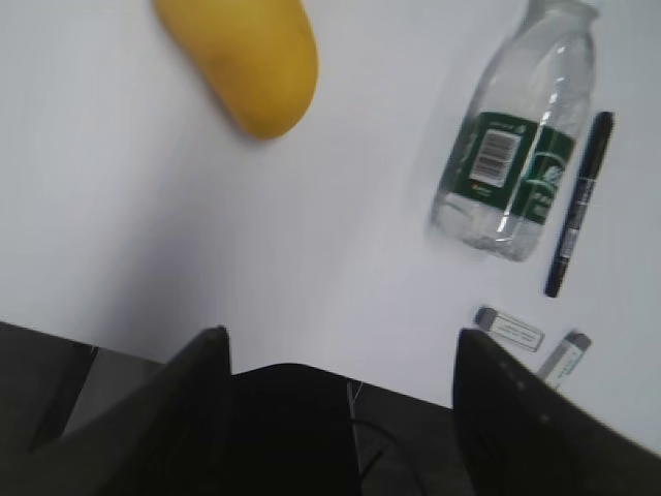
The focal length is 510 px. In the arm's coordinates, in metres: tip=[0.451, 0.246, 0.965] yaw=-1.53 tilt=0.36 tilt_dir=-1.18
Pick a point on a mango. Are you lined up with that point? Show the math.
Mango: at (253, 47)
Spot straight below the gripper: (228, 214)
Error right in the image ≈ 0.009 m
Error up in the image ≈ 0.088 m
Image right, in the arm's axes = (cos(yaw), sin(yaw)) = (cos(-1.53), sin(-1.53)) = (0.041, -0.999)
Image up, in the arm's axes = (-sin(yaw), cos(yaw)) = (0.999, 0.041)
Move = error right × image right + error up × image up = 0.009 × (0.041, -0.999) + 0.088 × (0.999, 0.041) = (0.088, -0.005) m
Target = tip + move = (0.451, 0.246) + (0.088, -0.005) = (0.539, 0.241) m
Length of the move = √(0.088² + (-0.005)²) = 0.088 m
Lined up (within 0.02 m)? 0.088 ≥ 0.02, so no
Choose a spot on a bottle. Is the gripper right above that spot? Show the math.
Bottle: at (529, 109)
Spot straight below the gripper: (228, 214)
Error right in the image ≈ 0.164 m
Error up in the image ≈ 0.061 m
Image right, in the arm's axes = (cos(yaw), sin(yaw)) = (cos(-1.53), sin(-1.53)) = (0.041, -0.999)
Image up, in the arm's axes = (-sin(yaw), cos(yaw)) = (0.999, 0.041)
Move = error right × image right + error up × image up = 0.164 × (0.041, -0.999) + 0.061 × (0.999, 0.041) = (0.068, -0.161) m
Target = tip + move = (0.451, 0.246) + (0.068, -0.161) = (0.519, 0.085) m
Length of the move = √(0.068² + (-0.161)²) = 0.175 m
Lined up (within 0.02 m)? 0.175 ≥ 0.02, so no
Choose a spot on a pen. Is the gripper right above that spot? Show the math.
Pen: at (602, 128)
Spot straight below the gripper: (228, 214)
Error right in the image ≈ 0.259 m
Error up in the image ≈ 0.047 m
Image right, in the arm's axes = (cos(yaw), sin(yaw)) = (cos(-1.53), sin(-1.53)) = (0.041, -0.999)
Image up, in the arm's axes = (-sin(yaw), cos(yaw)) = (0.999, 0.041)
Move = error right × image right + error up × image up = 0.259 × (0.041, -0.999) + 0.047 × (0.999, 0.041) = (0.058, -0.257) m
Target = tip + move = (0.451, 0.246) + (0.058, -0.257) = (0.509, -0.011) m
Length of the move = √(0.058² + (-0.257)²) = 0.263 m
Lined up (within 0.02 m)? 0.263 ≥ 0.02, so no
